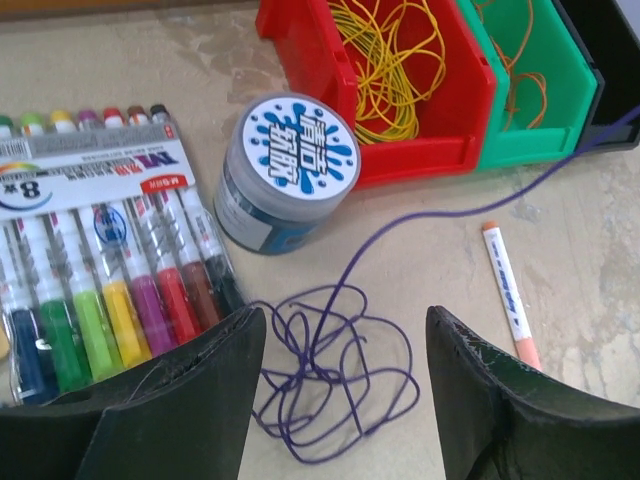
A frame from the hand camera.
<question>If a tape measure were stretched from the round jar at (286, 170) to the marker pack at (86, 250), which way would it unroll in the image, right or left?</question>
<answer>Left</answer>
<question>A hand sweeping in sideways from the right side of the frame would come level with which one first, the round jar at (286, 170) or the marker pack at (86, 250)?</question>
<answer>The round jar</answer>
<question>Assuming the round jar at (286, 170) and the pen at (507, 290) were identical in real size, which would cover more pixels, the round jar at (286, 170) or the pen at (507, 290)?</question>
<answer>The round jar</answer>
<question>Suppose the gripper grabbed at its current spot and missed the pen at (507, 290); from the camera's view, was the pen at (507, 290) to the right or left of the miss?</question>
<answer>Right</answer>
